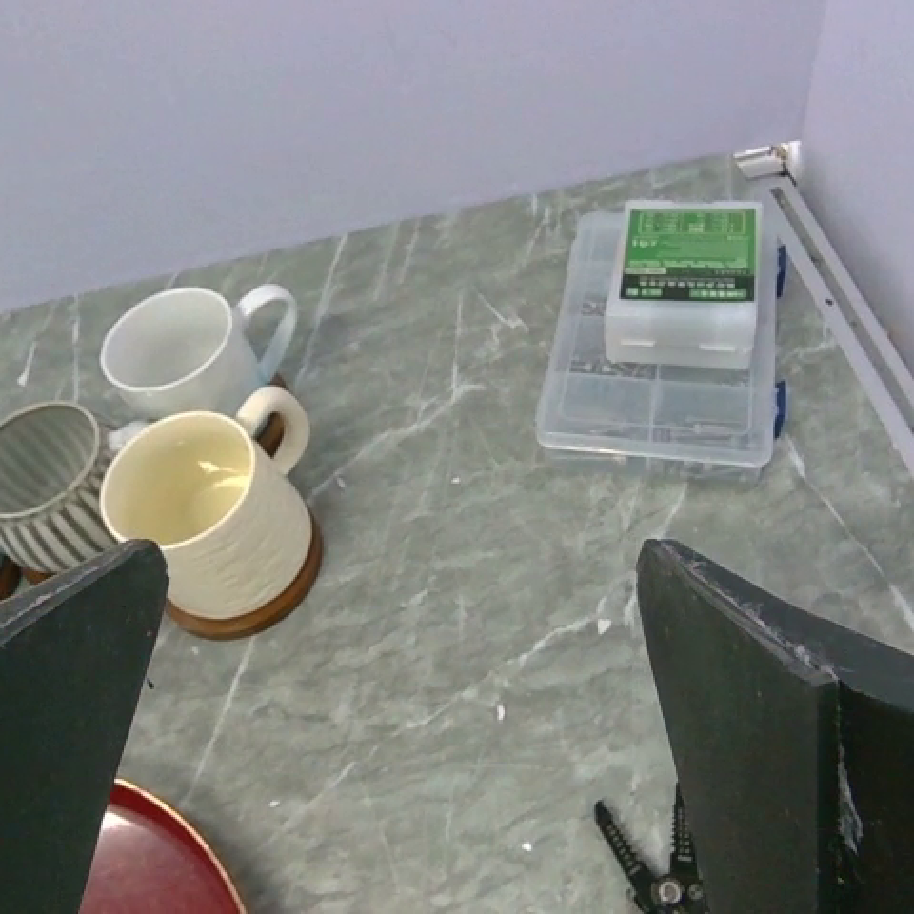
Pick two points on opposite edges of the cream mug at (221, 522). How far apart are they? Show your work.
True size: about 12.1 cm
Opposite edges: (188, 414), (250, 612)
Apparent size = sqrt((250 - 188)^2 + (612 - 414)^2) = 207 px
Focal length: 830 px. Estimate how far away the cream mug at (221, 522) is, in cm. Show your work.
Depth = focal length * true size / apparent size = 830 * 12.1 / 207 = 48.5 cm
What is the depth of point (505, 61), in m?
0.61
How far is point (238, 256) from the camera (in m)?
0.71
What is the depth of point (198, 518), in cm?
50.5
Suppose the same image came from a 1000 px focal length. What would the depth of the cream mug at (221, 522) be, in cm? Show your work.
Depth = focal length * true size / apparent size = 1000 * 12.1 / 207 = 58.5 cm
